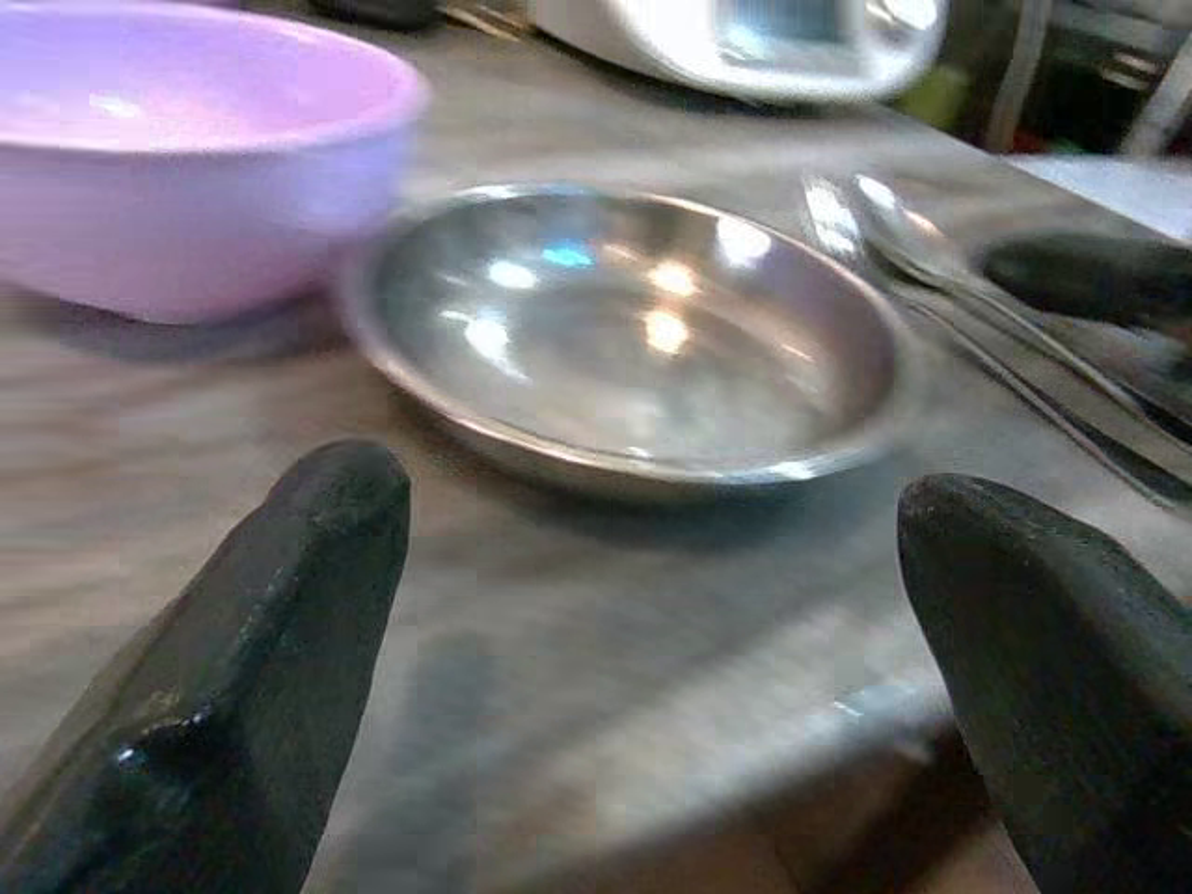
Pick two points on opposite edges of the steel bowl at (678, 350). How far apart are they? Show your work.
Real size ≈ 15.4 cm
Edges: (343, 310), (914, 379)
Apparent size = √((914 - 343)² + (379 - 310)²) = 575 px
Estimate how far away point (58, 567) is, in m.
0.151
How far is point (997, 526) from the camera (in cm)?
8.2
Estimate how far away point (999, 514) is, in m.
0.084
